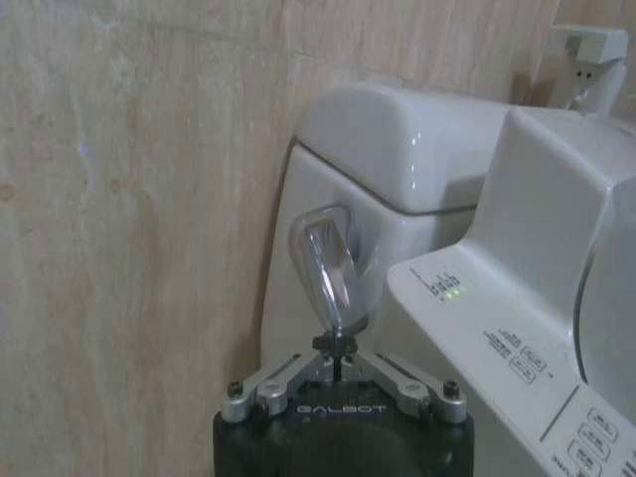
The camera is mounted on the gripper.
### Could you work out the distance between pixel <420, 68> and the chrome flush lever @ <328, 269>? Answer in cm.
34.0 cm

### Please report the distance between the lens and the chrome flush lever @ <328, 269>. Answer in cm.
22.7 cm

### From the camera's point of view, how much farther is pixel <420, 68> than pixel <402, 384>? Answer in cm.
33.1 cm

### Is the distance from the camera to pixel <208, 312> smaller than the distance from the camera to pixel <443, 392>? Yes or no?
No

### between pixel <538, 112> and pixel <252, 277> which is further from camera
Pixel <252, 277>

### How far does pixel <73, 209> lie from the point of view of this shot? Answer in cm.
24.9 cm

